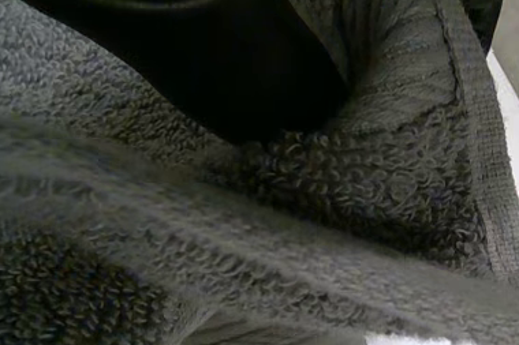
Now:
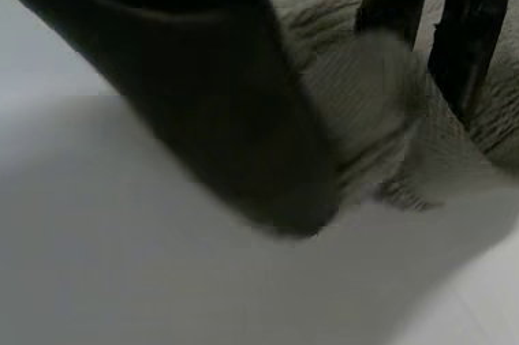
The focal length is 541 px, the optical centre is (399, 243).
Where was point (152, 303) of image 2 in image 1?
out of view
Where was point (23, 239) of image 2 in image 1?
out of view
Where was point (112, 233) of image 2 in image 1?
out of view
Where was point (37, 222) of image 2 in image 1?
out of view
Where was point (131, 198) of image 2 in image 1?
out of view
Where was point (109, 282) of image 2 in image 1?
out of view
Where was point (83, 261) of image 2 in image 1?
out of view
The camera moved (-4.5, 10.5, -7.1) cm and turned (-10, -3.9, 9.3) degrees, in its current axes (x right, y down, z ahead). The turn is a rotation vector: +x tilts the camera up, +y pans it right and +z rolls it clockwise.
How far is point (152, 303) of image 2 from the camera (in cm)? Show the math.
Match in image 1: out of view, so can't triangulate
Depth by eye ≈ 11.8 cm
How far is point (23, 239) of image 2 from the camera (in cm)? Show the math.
Match in image 1: out of view, so can't triangulate
Depth by eye ≈ 10.8 cm
